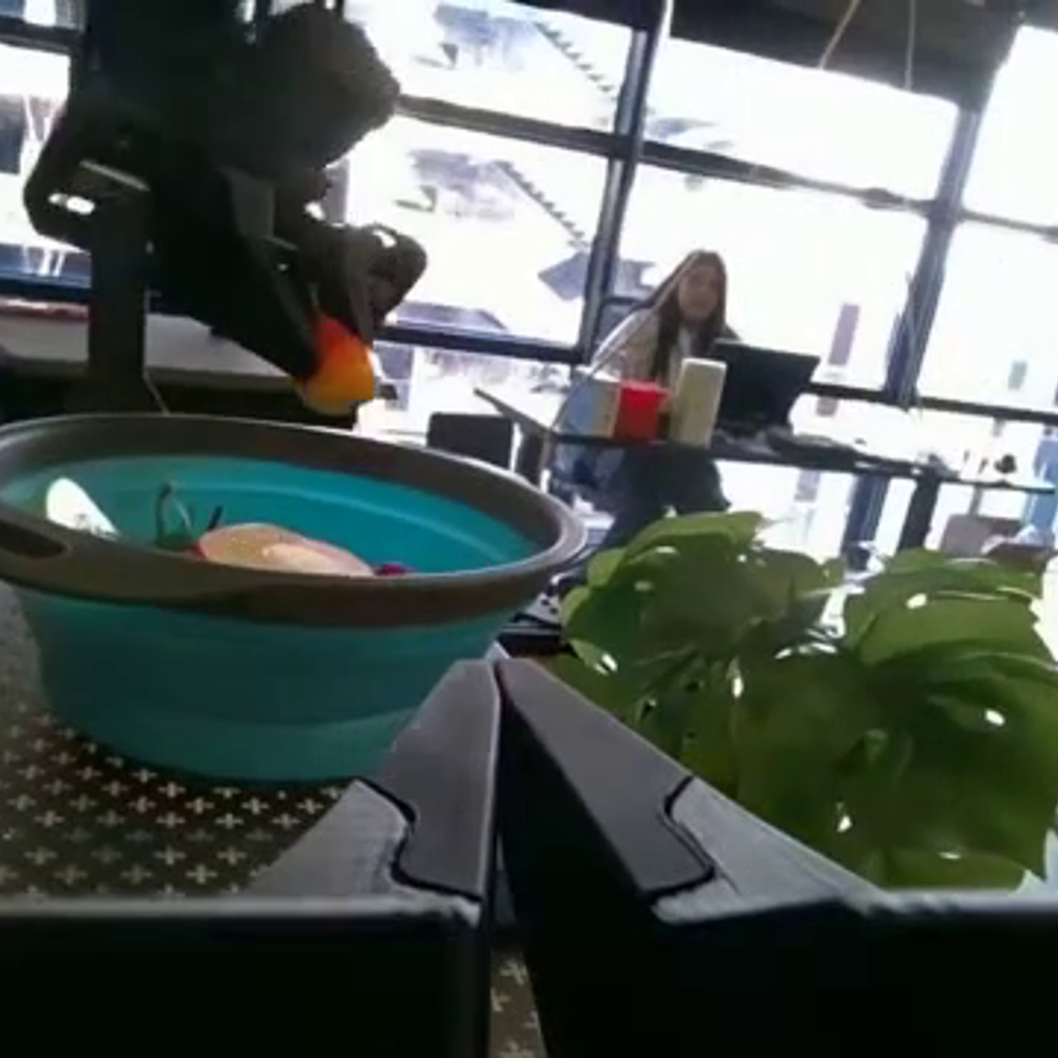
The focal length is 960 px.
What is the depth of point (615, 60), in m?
3.639
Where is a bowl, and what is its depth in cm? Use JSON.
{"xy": [242, 674], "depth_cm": 24.1}
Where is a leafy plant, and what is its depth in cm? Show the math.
Position in the image: (871, 703)
Edges: (651, 530), (1057, 800)
Size in the image = sqrt((1057 - 651)^2 + (800 - 530)^2) = 488 px
True size: about 14.8 cm
Depth = focal length * true size / size in the image = 960 * 14.8 / 488 = 29.1 cm
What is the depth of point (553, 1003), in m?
0.081
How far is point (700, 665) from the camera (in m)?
0.312
